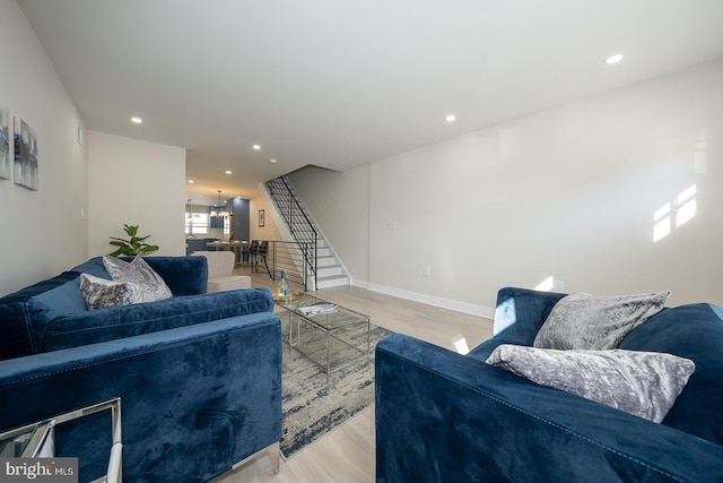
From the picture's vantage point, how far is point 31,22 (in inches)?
67.2

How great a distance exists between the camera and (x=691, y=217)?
213cm

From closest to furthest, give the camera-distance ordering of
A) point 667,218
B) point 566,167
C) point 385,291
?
point 667,218
point 566,167
point 385,291

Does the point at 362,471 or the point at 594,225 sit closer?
the point at 362,471

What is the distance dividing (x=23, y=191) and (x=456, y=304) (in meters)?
4.24

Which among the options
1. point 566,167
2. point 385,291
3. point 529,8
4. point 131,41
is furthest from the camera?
point 385,291

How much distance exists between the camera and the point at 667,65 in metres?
2.08

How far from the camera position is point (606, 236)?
251 cm

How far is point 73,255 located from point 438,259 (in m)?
4.45

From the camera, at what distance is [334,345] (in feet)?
8.09

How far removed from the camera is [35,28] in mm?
1764

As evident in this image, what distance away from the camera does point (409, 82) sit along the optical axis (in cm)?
232

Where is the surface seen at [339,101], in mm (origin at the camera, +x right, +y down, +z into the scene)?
(-229, -1455, 2662)

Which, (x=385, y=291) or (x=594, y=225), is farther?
(x=385, y=291)

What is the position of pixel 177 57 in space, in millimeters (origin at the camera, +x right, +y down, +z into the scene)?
(-1446, -1451, 2020)

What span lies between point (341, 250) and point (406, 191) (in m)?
2.14

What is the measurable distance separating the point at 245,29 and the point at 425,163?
9.53 feet

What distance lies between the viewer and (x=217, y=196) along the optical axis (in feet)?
33.2

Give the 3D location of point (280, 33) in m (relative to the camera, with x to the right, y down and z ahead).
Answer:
(-0.56, -1.44, 1.78)

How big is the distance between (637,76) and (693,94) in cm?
42

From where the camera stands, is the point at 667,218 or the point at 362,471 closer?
the point at 362,471

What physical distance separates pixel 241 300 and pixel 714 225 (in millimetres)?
3515

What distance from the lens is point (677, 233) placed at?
219 centimetres
